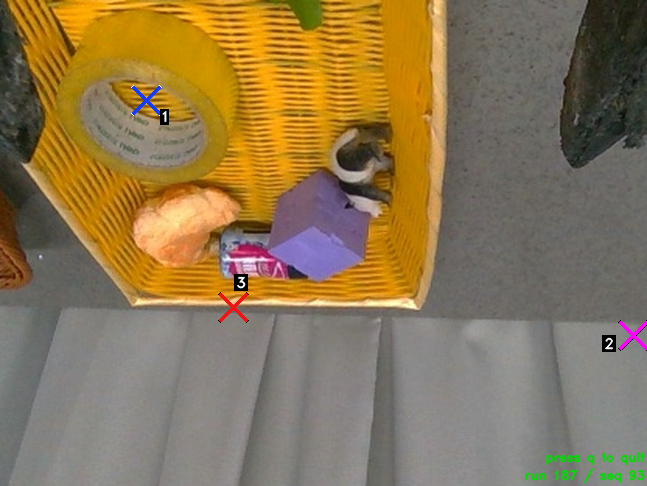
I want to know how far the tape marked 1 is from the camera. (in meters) 0.466 meters
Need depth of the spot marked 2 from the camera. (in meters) 0.671 meters
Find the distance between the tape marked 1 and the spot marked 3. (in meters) 0.320 meters
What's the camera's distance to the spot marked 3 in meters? 0.730 meters
